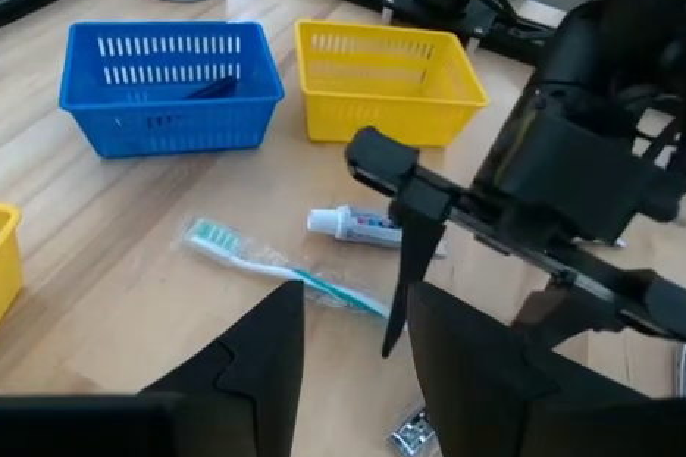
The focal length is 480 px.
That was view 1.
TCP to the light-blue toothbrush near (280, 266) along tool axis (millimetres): 193
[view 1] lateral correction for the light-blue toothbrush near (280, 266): left
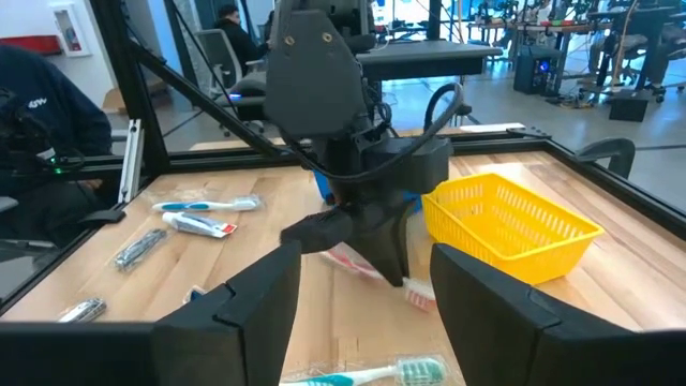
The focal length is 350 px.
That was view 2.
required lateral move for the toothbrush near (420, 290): right
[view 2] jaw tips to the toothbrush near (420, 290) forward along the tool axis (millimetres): 186
